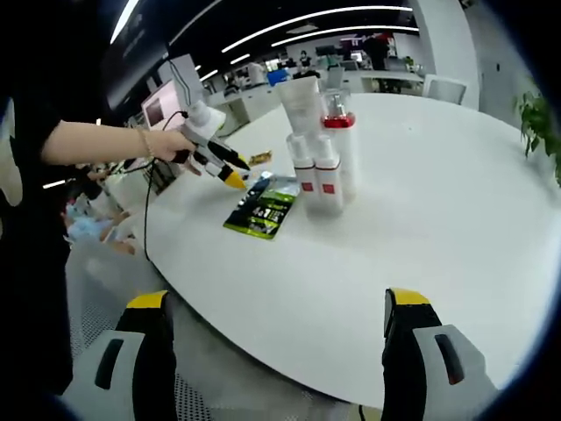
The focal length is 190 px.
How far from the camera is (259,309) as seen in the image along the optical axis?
0.197 metres

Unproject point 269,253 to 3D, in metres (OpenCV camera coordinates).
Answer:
(-0.011, 0.059, 0.253)

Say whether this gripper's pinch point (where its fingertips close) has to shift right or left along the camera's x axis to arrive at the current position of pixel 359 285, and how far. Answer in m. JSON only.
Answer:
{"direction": "right", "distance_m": 0.080}

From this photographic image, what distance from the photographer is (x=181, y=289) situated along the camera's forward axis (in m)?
0.246

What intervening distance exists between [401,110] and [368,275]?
2.183ft

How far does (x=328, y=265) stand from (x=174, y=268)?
0.257m

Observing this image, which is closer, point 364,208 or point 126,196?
point 364,208

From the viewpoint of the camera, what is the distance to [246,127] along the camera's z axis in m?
0.813

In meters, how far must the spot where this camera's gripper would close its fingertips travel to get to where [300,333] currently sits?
0.080

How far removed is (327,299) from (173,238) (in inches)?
12.97

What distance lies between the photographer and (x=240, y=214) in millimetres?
335

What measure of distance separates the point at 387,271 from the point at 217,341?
0.735 feet

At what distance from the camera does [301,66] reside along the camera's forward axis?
14.807 feet

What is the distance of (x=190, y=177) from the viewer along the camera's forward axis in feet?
1.885

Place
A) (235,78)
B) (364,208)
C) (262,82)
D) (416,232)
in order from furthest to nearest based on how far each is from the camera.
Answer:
(235,78) > (262,82) > (364,208) > (416,232)

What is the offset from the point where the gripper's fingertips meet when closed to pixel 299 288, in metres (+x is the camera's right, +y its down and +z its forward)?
(0.014, 0.034, 0.074)

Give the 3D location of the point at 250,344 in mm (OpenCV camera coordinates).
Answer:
(-30, 146, 165)

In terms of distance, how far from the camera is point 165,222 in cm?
41.5

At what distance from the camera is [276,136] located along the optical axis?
1.924 ft

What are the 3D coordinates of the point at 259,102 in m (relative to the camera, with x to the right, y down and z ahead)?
(-0.276, -1.721, 2.557)

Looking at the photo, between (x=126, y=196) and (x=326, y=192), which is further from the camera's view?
(x=126, y=196)

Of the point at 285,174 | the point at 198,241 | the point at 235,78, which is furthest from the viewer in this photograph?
the point at 235,78

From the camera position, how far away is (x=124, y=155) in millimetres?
258

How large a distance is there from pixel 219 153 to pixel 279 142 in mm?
212

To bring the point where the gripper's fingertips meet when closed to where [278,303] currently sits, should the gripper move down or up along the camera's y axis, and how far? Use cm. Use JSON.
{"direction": "down", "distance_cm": 5.1}

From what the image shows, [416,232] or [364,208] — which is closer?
[416,232]

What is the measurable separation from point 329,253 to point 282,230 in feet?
0.268
